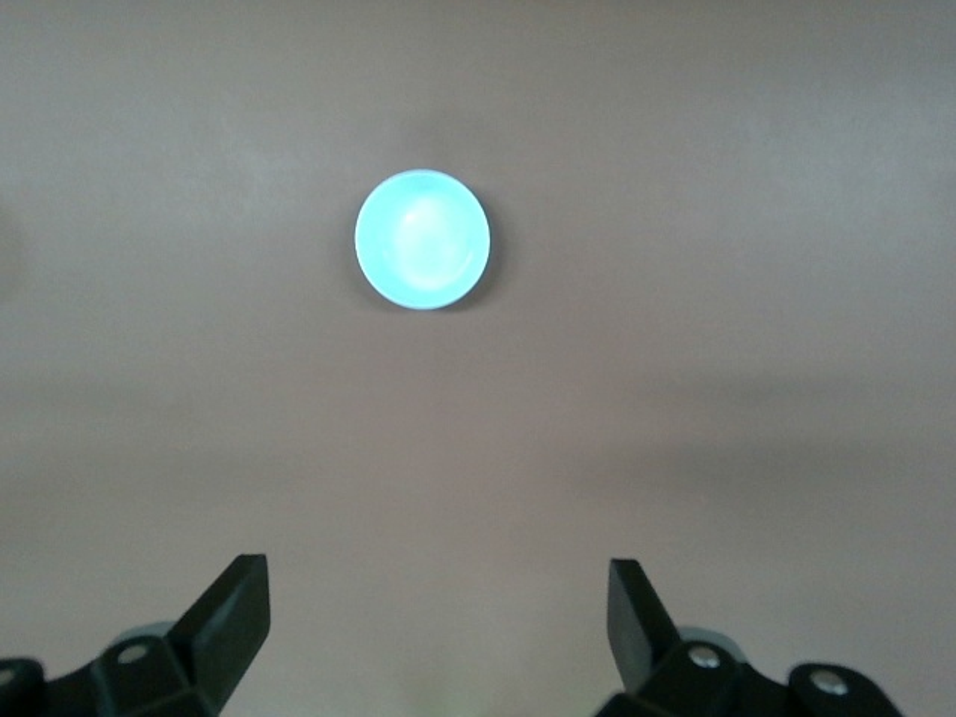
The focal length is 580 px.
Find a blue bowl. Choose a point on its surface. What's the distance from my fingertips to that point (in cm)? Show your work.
Where the fingertips would meet: pixel (443, 571), depth ≈ 16.4 cm
Blue bowl: pixel (421, 241), depth ≈ 54.7 cm
Ahead = object depth - fingertip depth = 54.7 - 16.4 = 38.3 cm
Right of the fingertips ≈ -4.6 cm
Down from the fingertips ≈ -17.3 cm
Straight-line distance = sqrt(ahead^2 + right^2 + down^2) = sqrt(38.3^2 + (-4.6)^2 + (-17.3)^2) = 42.3 cm
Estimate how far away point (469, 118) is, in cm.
52.9
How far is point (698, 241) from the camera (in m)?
0.545
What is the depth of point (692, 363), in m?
0.568
